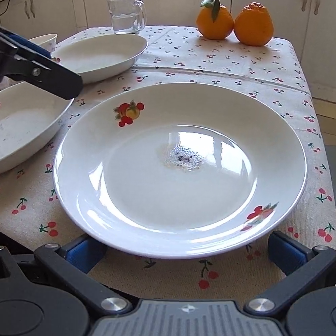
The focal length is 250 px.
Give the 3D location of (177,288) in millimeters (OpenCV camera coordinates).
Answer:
(5, 67, 128)

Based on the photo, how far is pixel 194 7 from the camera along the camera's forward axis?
40.93 inches

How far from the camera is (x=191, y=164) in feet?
0.64

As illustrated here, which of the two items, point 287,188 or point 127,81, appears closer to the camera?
point 287,188

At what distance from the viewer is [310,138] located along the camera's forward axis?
0.22 metres

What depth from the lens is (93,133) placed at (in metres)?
0.20

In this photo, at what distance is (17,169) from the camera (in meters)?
0.21

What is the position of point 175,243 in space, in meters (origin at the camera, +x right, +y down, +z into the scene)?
(0.004, 0.043, 0.138)

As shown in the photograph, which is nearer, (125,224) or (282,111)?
(125,224)

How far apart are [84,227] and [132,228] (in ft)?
0.14

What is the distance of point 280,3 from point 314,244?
117.6cm

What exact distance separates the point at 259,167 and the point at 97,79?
0.24 metres

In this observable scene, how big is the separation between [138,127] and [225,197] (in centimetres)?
10.7

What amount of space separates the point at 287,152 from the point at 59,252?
0.518 feet

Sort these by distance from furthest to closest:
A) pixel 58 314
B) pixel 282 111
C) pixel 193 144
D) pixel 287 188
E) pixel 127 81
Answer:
pixel 127 81 > pixel 282 111 > pixel 193 144 > pixel 287 188 > pixel 58 314

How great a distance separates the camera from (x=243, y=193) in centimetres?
16.8

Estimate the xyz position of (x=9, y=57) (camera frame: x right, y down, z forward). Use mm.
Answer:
(-81, -55, 99)

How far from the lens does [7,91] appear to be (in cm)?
28.2

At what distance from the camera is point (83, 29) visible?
1.28 meters

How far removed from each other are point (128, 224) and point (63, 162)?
6.4 centimetres

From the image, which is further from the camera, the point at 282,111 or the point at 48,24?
the point at 48,24

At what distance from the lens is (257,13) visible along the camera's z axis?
38.5 centimetres

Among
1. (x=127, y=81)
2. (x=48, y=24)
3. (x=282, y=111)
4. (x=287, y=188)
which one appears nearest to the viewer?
(x=287, y=188)
